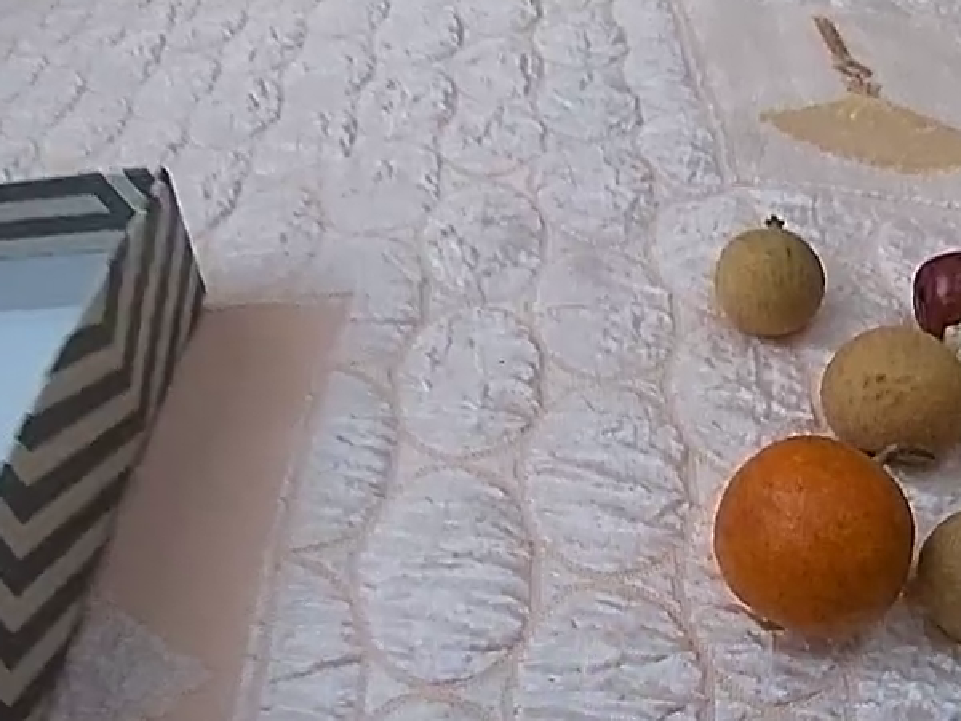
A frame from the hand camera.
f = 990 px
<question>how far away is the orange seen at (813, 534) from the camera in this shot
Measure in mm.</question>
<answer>143 mm</answer>
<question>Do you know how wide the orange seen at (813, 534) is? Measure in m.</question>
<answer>0.031 m</answer>
